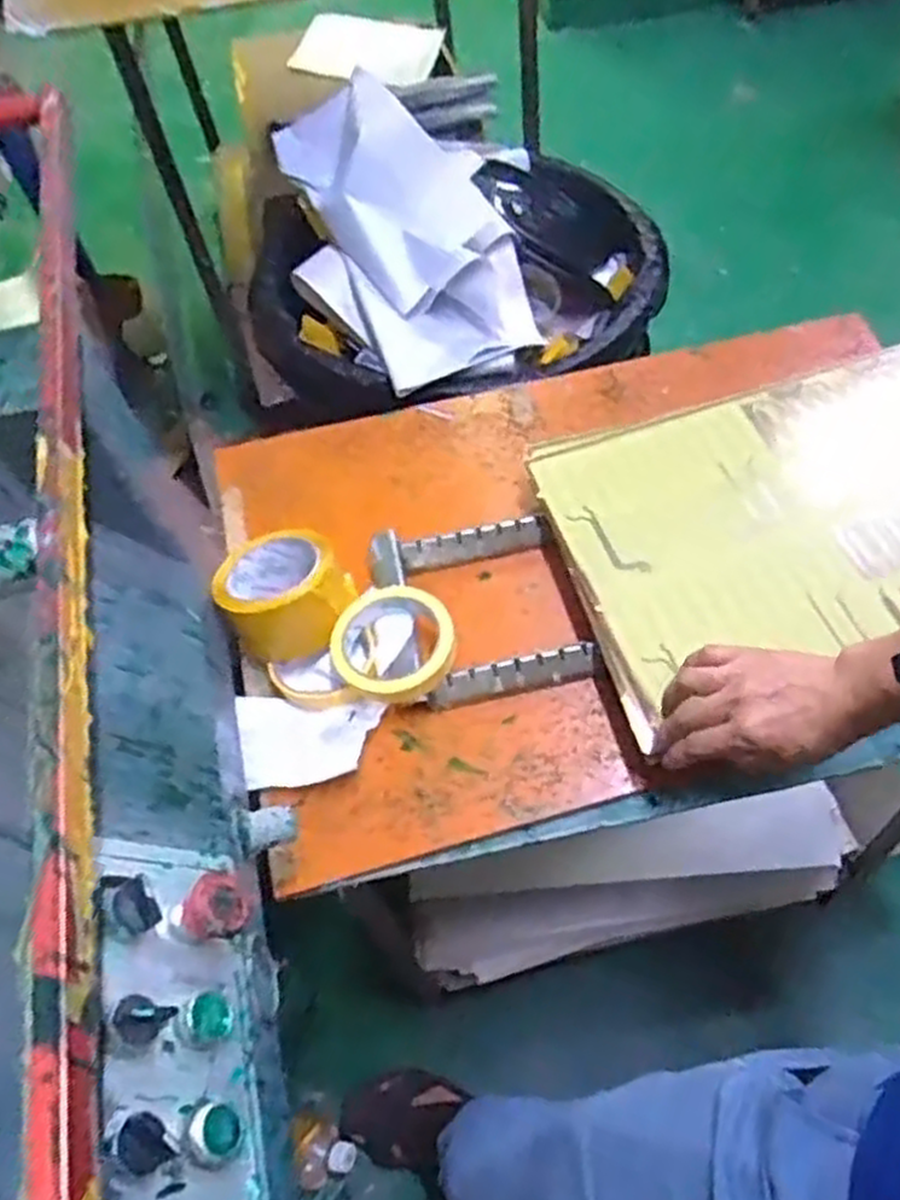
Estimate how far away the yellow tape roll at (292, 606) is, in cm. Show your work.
Edges: (253, 539), (319, 654)
Real span ≈ 11.1 cm
Span in the image = sqrt((319 - 253)^2 + (654 - 539)^2) = 133 px
Focal length ≈ 860 px
Depth = focal length * real span / span in the image = 860 * 11.1 / 133 = 71.8 cm
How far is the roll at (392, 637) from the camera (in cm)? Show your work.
Edges: (329, 645), (456, 645)
Real span ≈ 10.5 cm
Span in the image = 456 - 329 = 127 px
Depth = focal length * real span / span in the image = 860 * 10.5 / 127 = 71.1 cm
